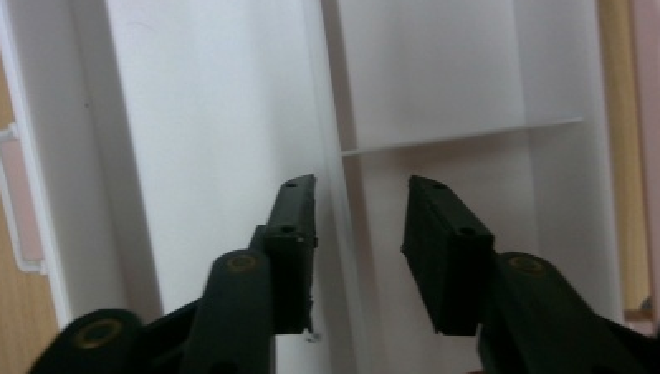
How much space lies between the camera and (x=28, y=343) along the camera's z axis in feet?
0.698

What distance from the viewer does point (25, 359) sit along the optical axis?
21.3cm

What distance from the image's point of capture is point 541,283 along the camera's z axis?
62mm

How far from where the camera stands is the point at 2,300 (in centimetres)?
21.0

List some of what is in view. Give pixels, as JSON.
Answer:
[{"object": "white tray", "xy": [199, 116]}]

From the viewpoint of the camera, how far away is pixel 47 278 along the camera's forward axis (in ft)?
0.699

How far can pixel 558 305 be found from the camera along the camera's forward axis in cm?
5.7

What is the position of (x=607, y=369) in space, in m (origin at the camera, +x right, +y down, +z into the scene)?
(0.036, 0.024, 0.047)

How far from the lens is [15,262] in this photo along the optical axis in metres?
0.209

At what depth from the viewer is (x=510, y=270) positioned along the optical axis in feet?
0.215
